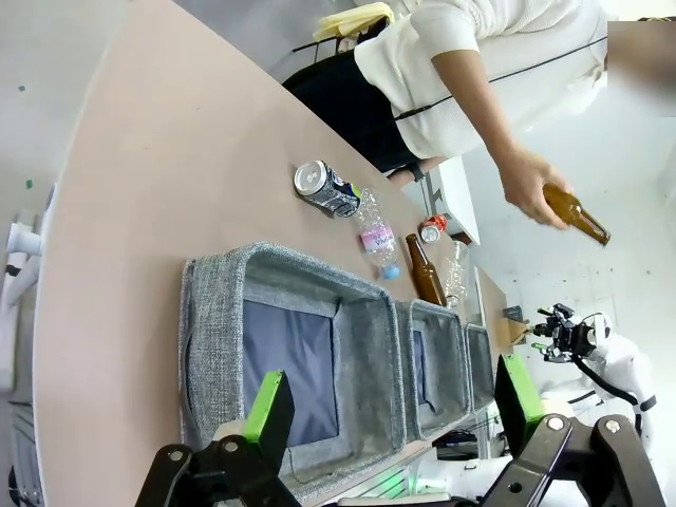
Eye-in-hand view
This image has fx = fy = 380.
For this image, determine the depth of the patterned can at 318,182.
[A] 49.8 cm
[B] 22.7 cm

A

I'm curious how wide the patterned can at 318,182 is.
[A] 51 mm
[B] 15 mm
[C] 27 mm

A

